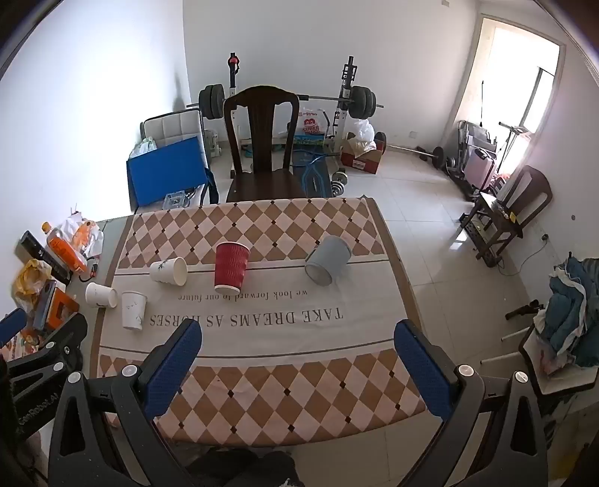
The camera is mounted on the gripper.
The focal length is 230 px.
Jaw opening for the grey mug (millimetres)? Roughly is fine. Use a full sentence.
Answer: The width across the grey mug works out to 83 mm.
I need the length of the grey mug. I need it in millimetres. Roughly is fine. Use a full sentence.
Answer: Physically, the grey mug is about 122 mm in length.
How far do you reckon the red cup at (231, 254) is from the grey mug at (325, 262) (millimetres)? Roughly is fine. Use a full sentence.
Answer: Measured point to point, the red cup at (231, 254) and the grey mug at (325, 262) are 217 mm apart.
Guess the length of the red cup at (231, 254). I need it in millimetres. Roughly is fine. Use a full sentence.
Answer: At full length, the red cup at (231, 254) measures close to 124 mm.
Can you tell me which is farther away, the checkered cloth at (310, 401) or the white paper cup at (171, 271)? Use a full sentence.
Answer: Looking at the checkered cloth at (310, 401) and the white paper cup at (171, 271), the one further back is the white paper cup.
